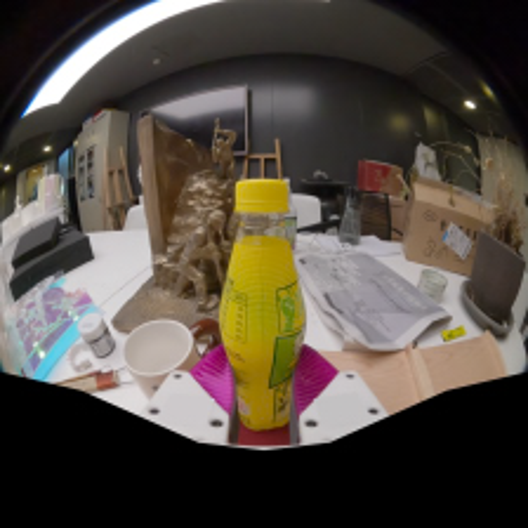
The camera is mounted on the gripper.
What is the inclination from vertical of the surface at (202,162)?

About 8°.

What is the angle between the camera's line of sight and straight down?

About 65°.

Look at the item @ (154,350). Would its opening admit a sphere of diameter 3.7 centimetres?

Yes.

